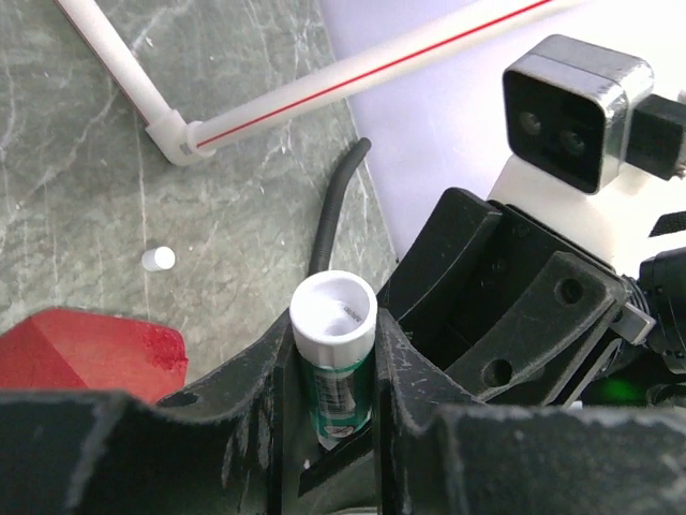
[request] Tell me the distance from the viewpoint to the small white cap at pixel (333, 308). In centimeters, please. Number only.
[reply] 11.5
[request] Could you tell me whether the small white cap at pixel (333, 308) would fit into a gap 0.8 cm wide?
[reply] No
